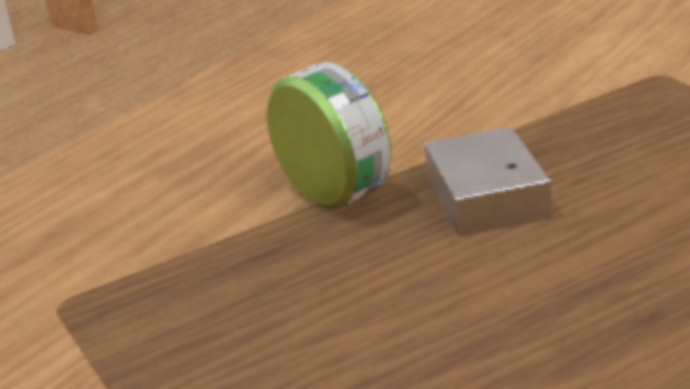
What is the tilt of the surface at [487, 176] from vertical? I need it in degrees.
90
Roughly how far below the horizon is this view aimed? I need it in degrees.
29
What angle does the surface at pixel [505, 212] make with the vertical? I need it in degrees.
0
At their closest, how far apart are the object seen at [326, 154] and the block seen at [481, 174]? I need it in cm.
2.7
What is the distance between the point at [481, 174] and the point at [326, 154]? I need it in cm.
9.2
